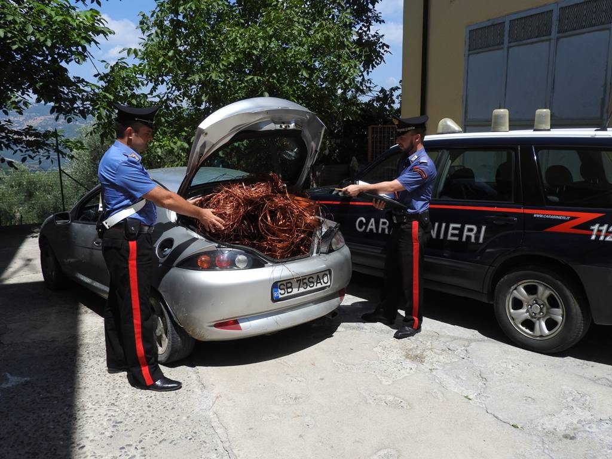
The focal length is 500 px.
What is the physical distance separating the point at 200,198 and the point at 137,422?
5.59ft

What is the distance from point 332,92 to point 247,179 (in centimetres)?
572

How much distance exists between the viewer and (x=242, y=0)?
9.39m

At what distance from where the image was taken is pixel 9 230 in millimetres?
10086

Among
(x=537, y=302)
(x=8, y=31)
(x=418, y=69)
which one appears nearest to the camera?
(x=537, y=302)

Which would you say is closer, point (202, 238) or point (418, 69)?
point (202, 238)

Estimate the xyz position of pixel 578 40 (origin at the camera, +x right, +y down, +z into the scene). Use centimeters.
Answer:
(419, -291, 772)

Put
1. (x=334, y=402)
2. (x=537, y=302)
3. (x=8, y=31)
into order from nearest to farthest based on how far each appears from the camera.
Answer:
(x=334, y=402)
(x=537, y=302)
(x=8, y=31)

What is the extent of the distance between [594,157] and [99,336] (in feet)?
13.8

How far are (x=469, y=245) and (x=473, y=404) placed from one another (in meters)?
1.46

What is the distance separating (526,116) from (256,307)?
6931 millimetres

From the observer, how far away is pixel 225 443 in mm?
2785

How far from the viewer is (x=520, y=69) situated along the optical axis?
340 inches

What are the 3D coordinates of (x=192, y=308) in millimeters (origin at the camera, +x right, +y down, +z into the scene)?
(-761, 528, 3377)

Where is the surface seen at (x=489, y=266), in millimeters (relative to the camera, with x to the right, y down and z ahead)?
(1499, 300, 4098)

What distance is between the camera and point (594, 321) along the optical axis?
3600 mm

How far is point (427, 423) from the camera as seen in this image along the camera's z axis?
9.77ft

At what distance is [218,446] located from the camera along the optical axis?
2.76 m

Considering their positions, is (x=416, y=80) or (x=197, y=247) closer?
(x=197, y=247)

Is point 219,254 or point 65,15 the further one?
point 65,15

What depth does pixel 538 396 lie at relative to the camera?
10.8 feet

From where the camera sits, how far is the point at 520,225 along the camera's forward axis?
3906 millimetres

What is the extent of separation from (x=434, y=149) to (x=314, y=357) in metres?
2.22
